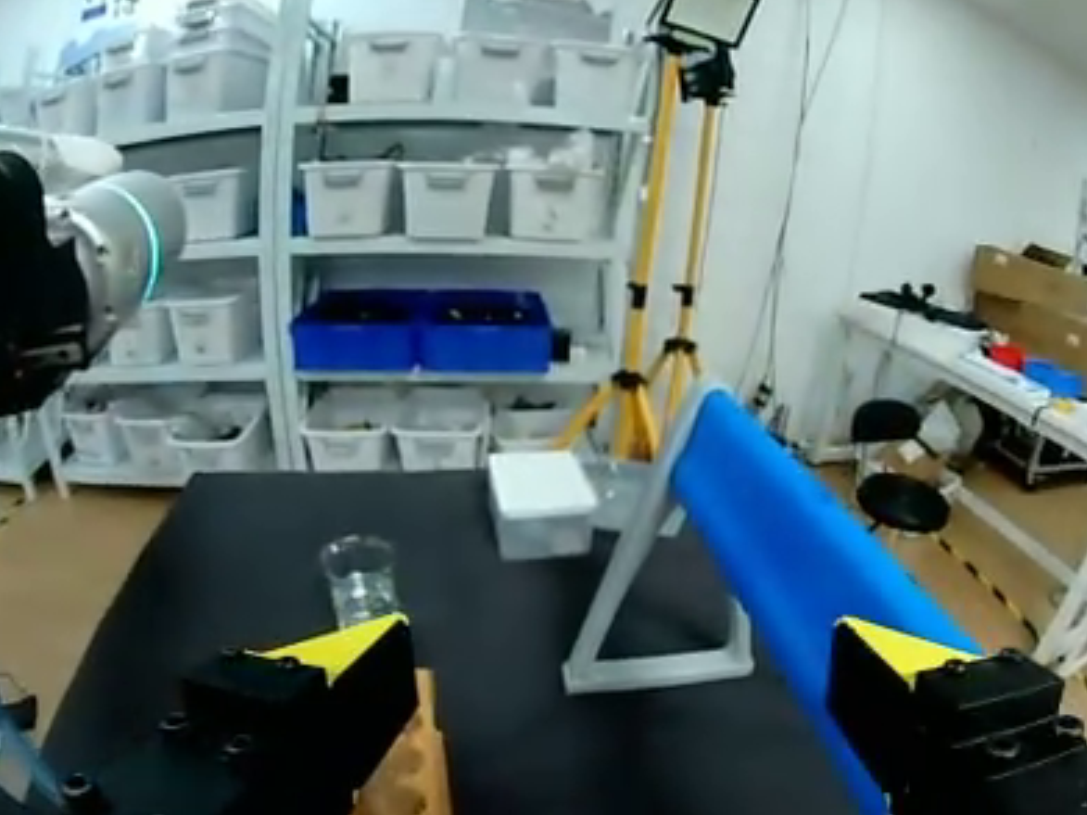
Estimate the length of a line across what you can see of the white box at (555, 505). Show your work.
Actual span ≈ 10.7 cm
Edges: (494, 508), (597, 503)
Span in pixels = sqrt((597 - 494)^2 + (508 - 503)^2) = 103 px
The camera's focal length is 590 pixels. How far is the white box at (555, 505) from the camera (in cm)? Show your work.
Depth = focal length * actual span / span in pixels = 590 * 10.7 / 103 = 61.3 cm
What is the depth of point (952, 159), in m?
2.595
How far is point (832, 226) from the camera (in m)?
2.578
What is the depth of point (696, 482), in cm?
34.6
